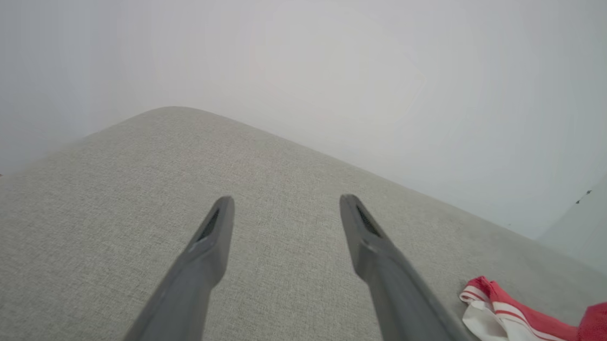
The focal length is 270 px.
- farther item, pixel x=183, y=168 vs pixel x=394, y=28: pixel x=394, y=28
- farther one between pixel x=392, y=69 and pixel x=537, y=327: pixel x=392, y=69
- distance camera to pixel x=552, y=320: 30 cm
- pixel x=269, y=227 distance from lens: 29 cm
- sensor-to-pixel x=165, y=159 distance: 33 cm
